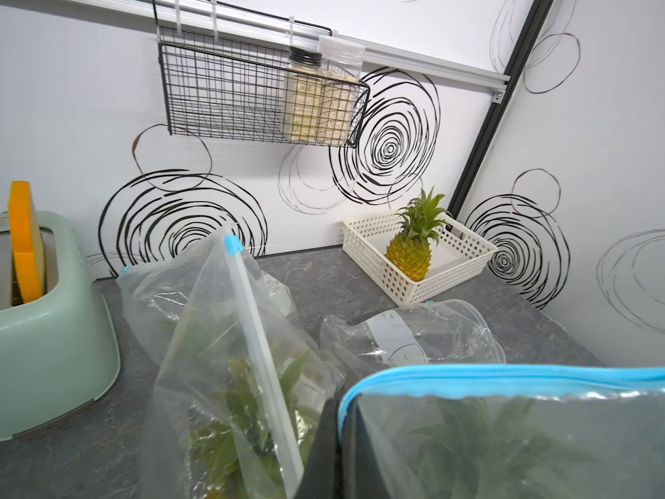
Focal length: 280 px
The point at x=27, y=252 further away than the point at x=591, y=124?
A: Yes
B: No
B
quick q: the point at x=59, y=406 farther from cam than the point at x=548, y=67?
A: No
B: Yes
A
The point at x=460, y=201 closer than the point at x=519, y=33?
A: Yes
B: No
B
